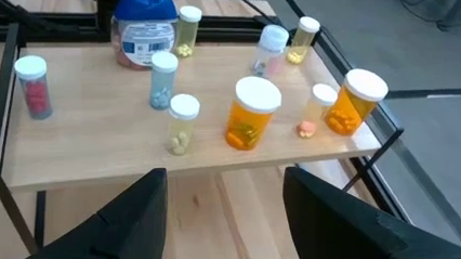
If the small bottle located at (308, 25) switched sides relative to the gripper, would it end up on the camera's right?
Answer: no
With respect to the white cap located at (259, 95), does a rightward slide of the gripper in the camera image move it toward it or away from it?
Answer: toward it
Reading the photo as a north-up map, which of the small bottle located at (308, 25) or the white cap located at (259, 95) would you reach first when walking in from its northern edge?
Answer: the small bottle
